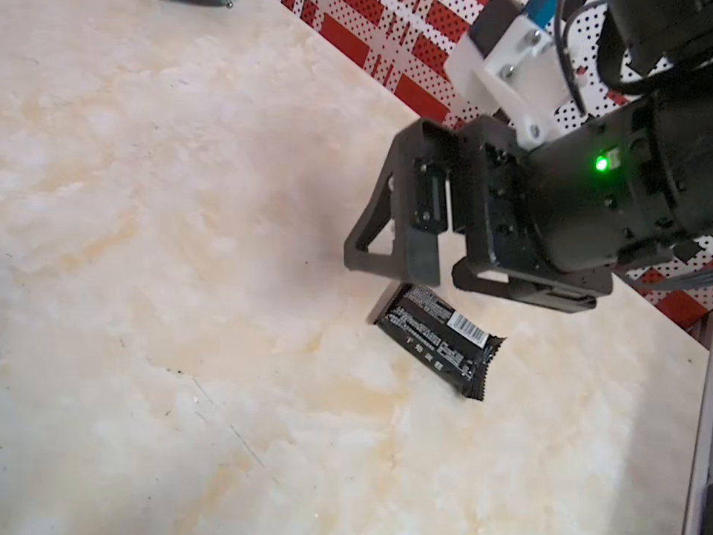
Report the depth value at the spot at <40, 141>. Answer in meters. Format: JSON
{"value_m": 0.317}
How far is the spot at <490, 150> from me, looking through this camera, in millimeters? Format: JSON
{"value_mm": 224}
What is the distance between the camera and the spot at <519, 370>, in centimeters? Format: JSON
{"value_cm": 34.7}
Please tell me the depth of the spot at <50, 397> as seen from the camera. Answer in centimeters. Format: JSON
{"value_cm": 22.5}
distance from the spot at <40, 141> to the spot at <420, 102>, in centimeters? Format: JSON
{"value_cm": 39.5}
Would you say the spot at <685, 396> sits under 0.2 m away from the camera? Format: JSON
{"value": false}
